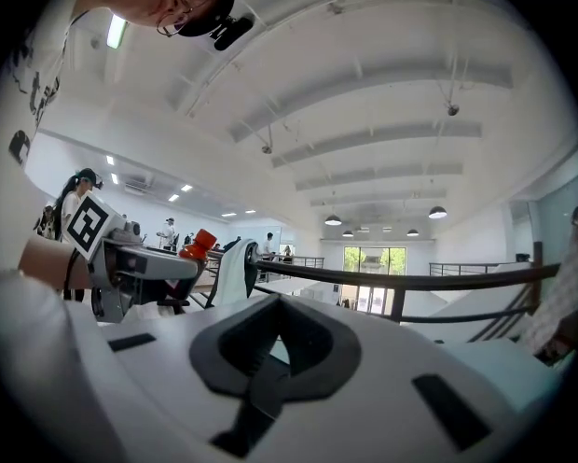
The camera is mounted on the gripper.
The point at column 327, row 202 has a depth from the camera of 5.62 m.
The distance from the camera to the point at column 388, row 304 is 5.76 m.
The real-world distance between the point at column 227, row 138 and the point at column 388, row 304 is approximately 9.15 m.
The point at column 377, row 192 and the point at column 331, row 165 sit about 2.12 m from each other.
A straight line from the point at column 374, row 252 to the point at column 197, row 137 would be 7.30 m long.
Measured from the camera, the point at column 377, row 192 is 4.60 m away.
